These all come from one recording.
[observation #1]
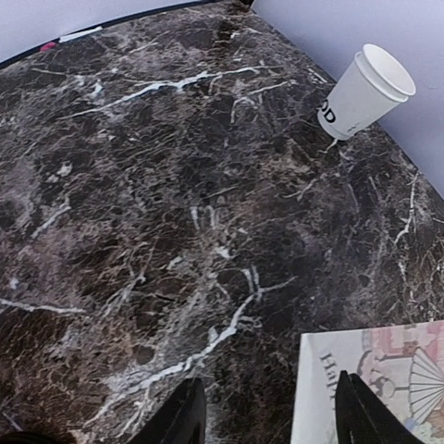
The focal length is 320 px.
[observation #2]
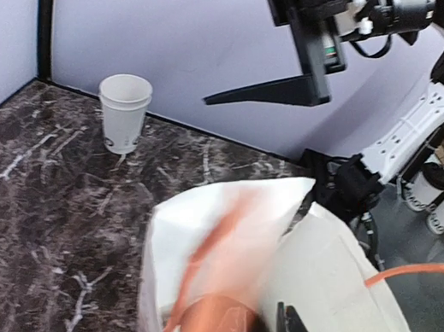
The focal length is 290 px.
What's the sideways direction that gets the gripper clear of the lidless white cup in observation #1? left
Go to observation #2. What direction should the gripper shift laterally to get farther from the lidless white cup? right
